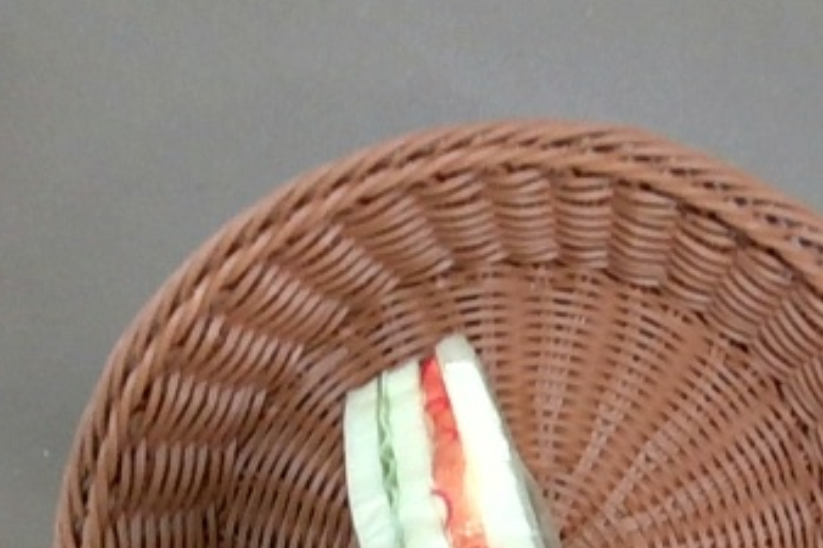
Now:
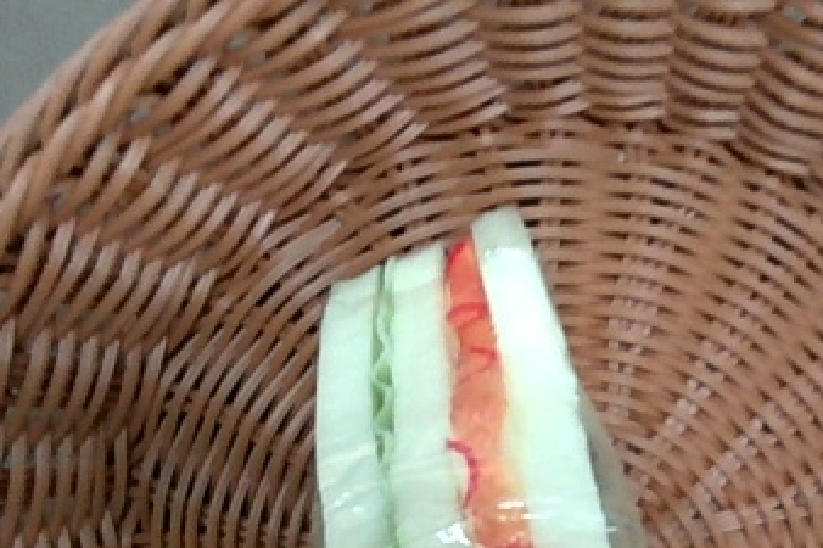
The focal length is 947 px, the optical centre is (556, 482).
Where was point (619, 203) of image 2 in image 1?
[533, 317]
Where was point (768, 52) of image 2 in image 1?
[615, 218]
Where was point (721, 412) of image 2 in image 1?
[616, 451]
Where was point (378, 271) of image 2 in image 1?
[377, 381]
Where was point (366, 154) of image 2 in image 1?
[361, 302]
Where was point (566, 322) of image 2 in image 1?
[504, 403]
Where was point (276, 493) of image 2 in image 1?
[320, 535]
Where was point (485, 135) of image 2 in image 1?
[439, 280]
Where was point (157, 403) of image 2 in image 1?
[233, 482]
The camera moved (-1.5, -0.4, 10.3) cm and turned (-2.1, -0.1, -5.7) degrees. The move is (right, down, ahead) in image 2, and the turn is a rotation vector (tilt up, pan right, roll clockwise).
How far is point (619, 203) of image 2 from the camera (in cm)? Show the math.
Same point in image 1: (533, 317)
Lens distortion: small
Corrected for the turn = (533, 317) rotated by (2.1, 0.1, 5.7) degrees = (553, 280)
Parallax in y = 280 - 203 = 77 px
Pixels from centre = 280 - 482 = -202 px
Depth = (focal length * move down - pixels from centre * move ahead) / parallax = (947 * (-0.4) - (-202) * 10.3) / 77 = (-378.8 - (-2080.6)) / 77 = 1701.8 / 77 = 22.1 cm
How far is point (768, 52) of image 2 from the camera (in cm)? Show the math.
Same point in image 1: (615, 218)
Lens distortion: small
Corrected for the turn = (615, 218) rotated by (2.1, 0.1, 5.7) degrees = (645, 188)
Parallax in y = 188 - 52 = 136 px
Pixels from centre = 188 - 482 = -294 px
Depth = (focal length * move down - pixels from centre * move ahead) / parallax = (947 * (-0.4) - (-294) * 10.3) / 136 = (-378.8 - (-3028.2)) / 136 = 2649.4 / 136 = 19.5 cm
